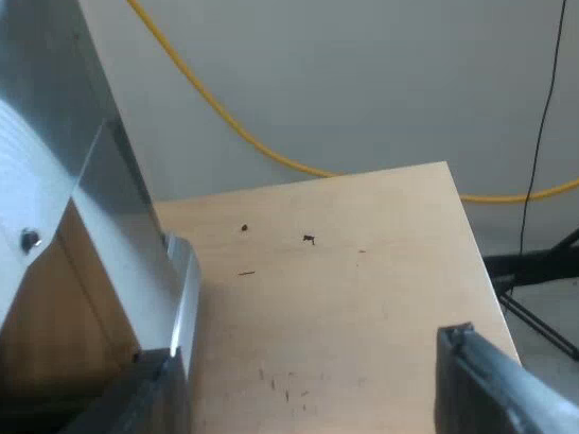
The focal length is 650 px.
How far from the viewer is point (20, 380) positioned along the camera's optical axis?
44.8cm

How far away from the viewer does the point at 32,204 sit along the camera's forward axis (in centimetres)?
32.3

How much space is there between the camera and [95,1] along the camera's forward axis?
1.023m

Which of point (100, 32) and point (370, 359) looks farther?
point (100, 32)

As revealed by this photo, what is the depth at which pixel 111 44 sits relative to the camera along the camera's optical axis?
1.066 meters

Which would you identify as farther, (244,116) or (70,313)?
(244,116)

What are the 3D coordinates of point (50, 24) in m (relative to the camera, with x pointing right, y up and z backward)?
(-0.138, 0.110, -0.382)

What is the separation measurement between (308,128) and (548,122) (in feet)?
1.451

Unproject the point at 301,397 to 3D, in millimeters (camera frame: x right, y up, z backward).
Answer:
(10, -142, -504)

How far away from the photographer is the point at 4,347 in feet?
1.401

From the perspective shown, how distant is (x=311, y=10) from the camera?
1.047m

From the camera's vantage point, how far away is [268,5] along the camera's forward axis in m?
1.038

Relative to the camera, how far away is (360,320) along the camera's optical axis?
1.827ft

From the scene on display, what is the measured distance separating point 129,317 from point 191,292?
0.139 metres

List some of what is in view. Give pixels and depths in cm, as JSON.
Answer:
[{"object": "coffee machine", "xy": [13, 132], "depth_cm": 31.6}, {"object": "table", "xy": [352, 280], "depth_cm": 59.7}]

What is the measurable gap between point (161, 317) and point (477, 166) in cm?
91.5

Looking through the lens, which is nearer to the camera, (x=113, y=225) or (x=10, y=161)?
(x=10, y=161)

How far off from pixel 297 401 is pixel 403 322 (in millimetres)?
116
